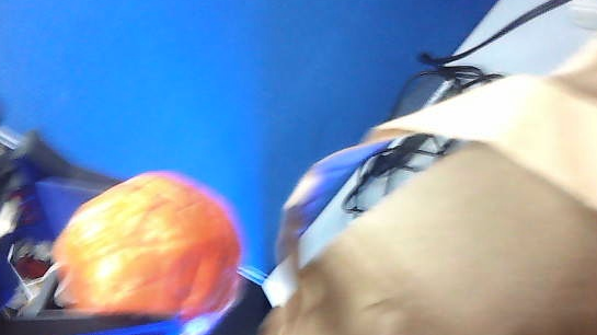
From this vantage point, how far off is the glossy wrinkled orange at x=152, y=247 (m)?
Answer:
0.192 m.
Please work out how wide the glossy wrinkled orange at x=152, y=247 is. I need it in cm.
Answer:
7.4 cm.
